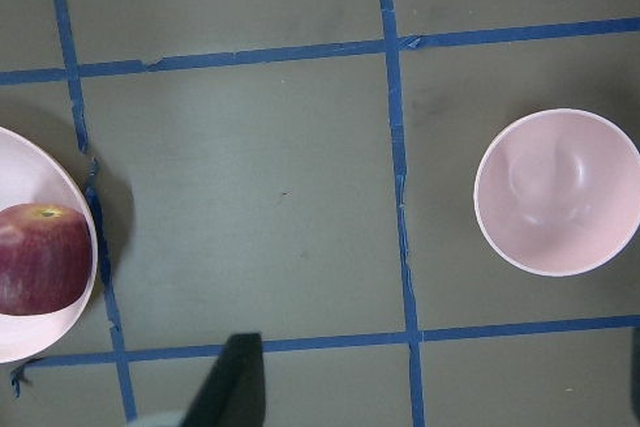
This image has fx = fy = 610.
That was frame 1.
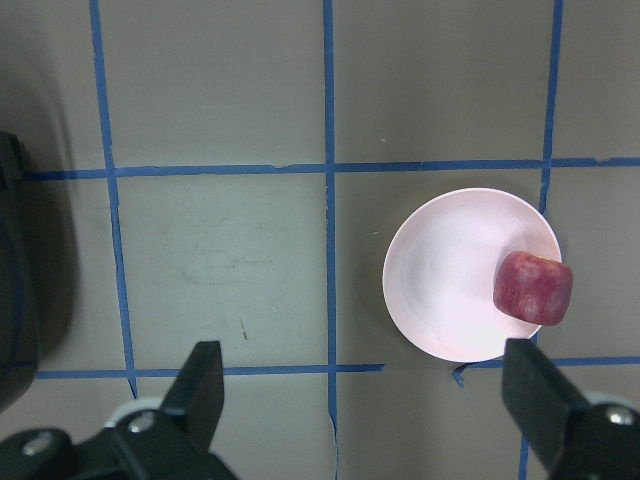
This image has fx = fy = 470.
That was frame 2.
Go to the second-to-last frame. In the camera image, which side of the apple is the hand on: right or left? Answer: right
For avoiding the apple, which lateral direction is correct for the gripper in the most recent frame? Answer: left
